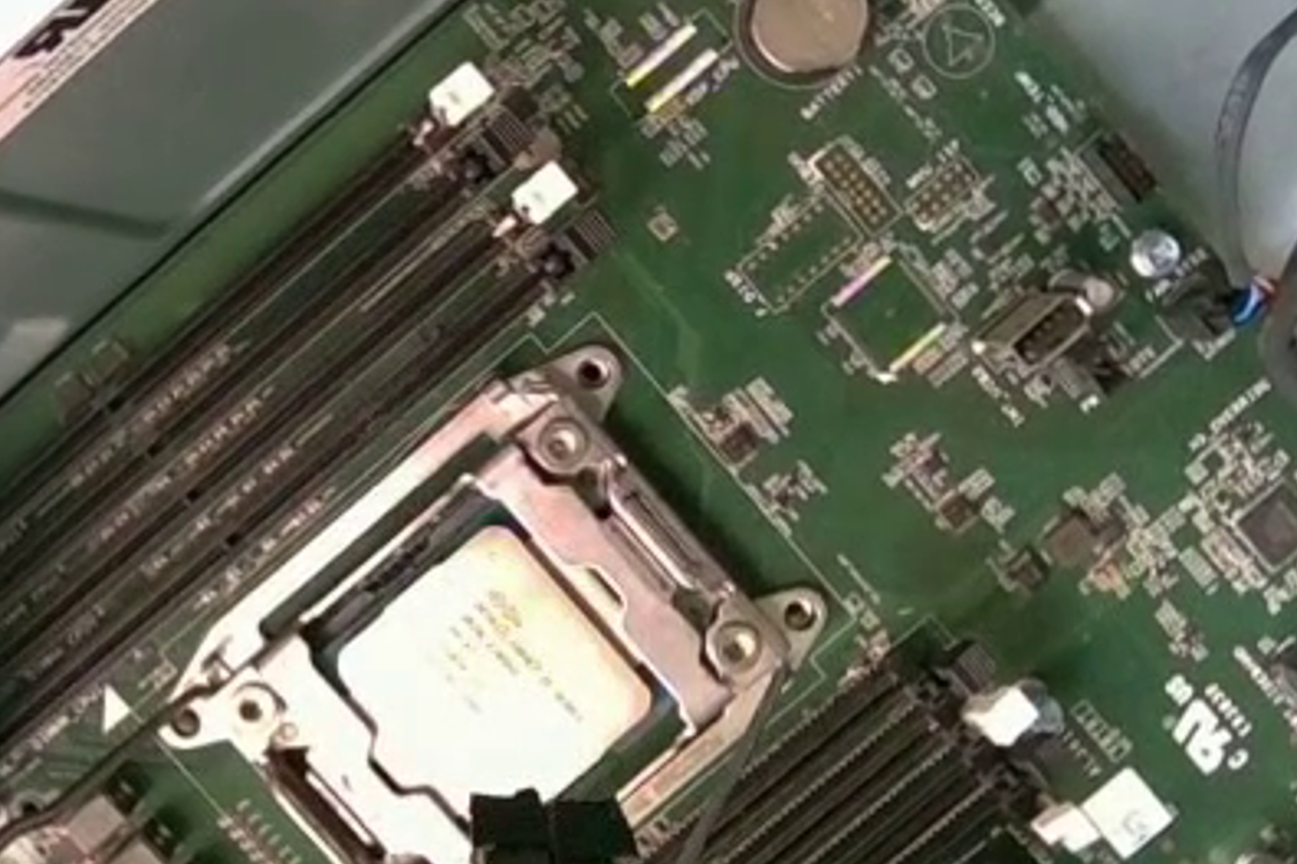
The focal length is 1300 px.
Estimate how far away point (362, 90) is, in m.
0.221
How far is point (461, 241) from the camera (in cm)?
22.0
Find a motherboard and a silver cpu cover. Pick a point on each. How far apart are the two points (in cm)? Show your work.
Motherboard: pixel (727, 353), depth ≈ 22.5 cm
Silver cpu cover: pixel (504, 622), depth ≈ 21.9 cm
Gap in the image plane ≈ 6.0 cm
Depth gap = 22.5 - 21.9 = 0.6 cm
Distance = sqrt(gap in the image plane^2 + depth gap^2) = sqrt(6.0^2 + 0.6^2) = 6.0 cm
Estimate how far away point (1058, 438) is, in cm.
22.7
